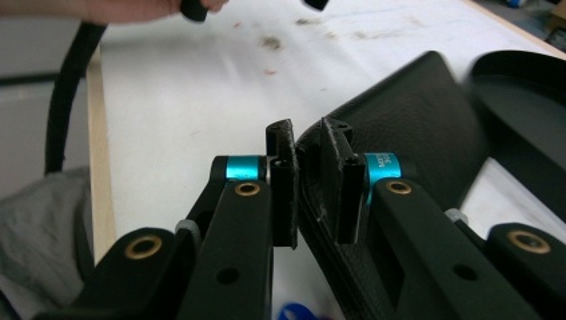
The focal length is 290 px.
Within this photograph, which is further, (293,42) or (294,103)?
(293,42)

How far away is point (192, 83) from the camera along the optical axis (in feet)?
0.87

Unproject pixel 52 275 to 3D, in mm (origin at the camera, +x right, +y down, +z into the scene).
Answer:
(-195, 98, 244)

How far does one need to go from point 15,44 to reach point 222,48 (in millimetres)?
1740

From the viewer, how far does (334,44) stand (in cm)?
32.9

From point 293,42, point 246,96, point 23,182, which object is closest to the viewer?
point 246,96

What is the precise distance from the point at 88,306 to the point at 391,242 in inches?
2.37

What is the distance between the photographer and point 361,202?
0.297 feet

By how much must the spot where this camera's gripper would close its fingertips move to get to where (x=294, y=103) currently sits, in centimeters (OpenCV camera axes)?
(0.2, -5.9, 14.6)

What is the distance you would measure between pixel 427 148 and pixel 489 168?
0.09 m

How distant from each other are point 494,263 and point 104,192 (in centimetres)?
20.4

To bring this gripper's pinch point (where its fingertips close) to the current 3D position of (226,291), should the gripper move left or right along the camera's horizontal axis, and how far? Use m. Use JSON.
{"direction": "left", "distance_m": 0.018}

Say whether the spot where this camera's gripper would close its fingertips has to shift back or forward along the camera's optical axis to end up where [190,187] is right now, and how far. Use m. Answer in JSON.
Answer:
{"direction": "forward", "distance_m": 0.082}

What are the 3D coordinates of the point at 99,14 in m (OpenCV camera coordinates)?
(-0.154, -0.123, 0.242)

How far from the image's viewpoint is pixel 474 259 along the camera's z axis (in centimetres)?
5.3

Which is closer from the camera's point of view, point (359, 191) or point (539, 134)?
point (359, 191)

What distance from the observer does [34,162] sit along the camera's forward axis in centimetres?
101.5

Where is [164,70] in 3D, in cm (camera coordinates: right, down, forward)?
(-11.1, -8.6, 27.3)

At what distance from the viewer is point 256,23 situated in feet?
1.14

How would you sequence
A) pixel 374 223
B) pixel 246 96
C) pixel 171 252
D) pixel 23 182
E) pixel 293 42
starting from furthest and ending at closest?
pixel 23 182 > pixel 293 42 > pixel 246 96 > pixel 374 223 > pixel 171 252

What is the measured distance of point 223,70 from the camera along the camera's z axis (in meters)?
0.28

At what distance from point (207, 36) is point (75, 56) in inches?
5.02

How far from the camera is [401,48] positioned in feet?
1.10

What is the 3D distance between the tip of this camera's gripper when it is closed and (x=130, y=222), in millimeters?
123

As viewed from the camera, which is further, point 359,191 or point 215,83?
point 215,83

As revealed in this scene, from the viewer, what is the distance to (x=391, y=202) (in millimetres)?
71

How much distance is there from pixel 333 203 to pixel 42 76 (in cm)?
168.2
